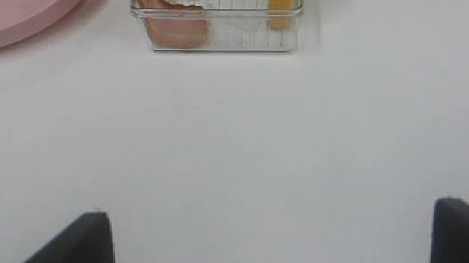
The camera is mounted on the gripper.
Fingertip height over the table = 0.229 m
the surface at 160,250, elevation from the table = 0.000 m
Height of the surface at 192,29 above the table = 0.025 m
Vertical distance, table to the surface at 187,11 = 0.042 m
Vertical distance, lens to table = 0.342 m
